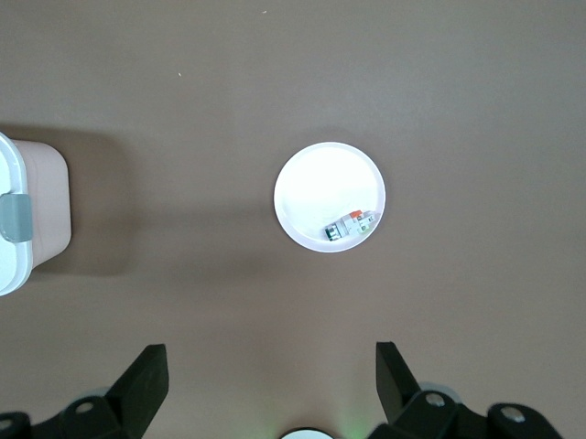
need width of the small white plate @ (x=330, y=180)
188 mm

I'd like the distance from the camera to the small white plate @ (x=330, y=180).
604 mm

